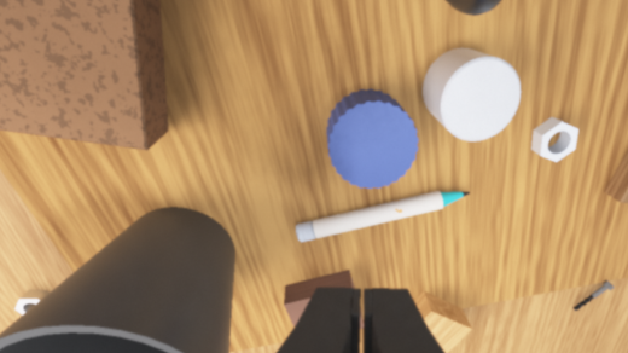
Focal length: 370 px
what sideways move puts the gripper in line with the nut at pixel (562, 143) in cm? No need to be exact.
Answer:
Measured sideways from the fingers, the position of the nut at pixel (562, 143) is 11 centimeters to the right.
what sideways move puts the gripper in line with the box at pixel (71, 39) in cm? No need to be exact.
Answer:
Measured sideways from the fingers, the position of the box at pixel (71, 39) is 10 centimeters to the left.
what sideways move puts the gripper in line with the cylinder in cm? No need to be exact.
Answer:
Measured sideways from the fingers, the position of the cylinder is 5 centimeters to the right.
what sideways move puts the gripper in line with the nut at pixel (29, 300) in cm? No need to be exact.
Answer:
Measured sideways from the fingers, the position of the nut at pixel (29, 300) is 19 centimeters to the left.
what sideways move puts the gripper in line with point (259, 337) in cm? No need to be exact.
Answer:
Measured sideways from the fingers, the position of point (259, 337) is 7 centimeters to the left.
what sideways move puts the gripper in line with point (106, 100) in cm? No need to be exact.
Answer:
Measured sideways from the fingers, the position of point (106, 100) is 10 centimeters to the left.
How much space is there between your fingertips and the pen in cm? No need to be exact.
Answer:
The Euclidean distance from the gripper fingertips to the pen is 11 centimeters.
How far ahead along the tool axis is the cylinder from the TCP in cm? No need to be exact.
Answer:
In the pointing direction, the distance still to close between the jaws and the cylinder is 7 centimeters.
